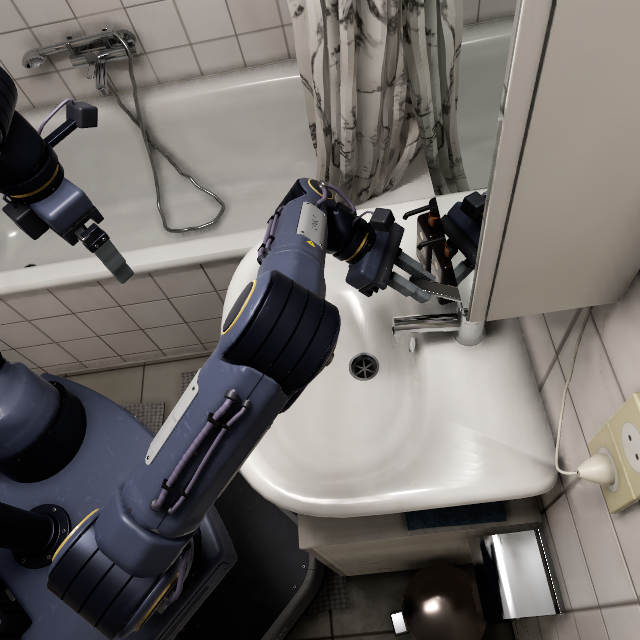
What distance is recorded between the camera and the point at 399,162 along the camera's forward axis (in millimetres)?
1390

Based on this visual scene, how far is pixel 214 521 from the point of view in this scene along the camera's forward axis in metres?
0.81

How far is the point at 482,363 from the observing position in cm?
90.5

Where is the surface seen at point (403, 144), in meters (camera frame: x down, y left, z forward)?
(-0.443, -0.211, 1.391)

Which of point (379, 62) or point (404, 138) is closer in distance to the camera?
point (379, 62)

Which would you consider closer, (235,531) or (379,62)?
(379,62)

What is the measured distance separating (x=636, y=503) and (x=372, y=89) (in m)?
0.90

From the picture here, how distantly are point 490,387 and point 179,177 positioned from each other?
1.60 metres

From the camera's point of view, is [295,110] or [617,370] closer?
[617,370]

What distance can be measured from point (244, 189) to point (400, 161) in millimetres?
885

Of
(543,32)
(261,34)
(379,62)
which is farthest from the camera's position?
(261,34)

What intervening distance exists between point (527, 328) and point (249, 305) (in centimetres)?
56.9

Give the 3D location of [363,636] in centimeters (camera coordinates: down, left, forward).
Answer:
(85.0, -11.7, 148.1)

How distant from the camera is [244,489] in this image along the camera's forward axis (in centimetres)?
147.0

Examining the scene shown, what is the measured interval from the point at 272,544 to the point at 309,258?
3.387ft

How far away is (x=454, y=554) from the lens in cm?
128.2

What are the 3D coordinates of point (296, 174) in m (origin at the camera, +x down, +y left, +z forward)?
(-0.549, 0.089, 2.078)

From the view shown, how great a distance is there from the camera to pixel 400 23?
1069mm

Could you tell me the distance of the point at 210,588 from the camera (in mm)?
794

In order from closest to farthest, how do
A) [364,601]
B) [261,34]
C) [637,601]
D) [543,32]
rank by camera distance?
[543,32], [637,601], [364,601], [261,34]

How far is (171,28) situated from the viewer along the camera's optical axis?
1.72 m

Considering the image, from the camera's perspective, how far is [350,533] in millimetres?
990

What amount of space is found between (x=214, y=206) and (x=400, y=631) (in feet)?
5.07
